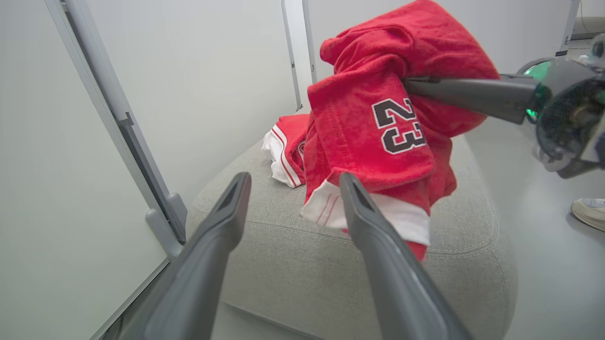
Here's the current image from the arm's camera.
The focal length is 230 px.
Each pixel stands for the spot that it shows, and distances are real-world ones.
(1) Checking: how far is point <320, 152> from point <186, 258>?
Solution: 11.7 cm
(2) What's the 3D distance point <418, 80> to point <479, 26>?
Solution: 126.3 cm
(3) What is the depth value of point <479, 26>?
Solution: 101.6 cm
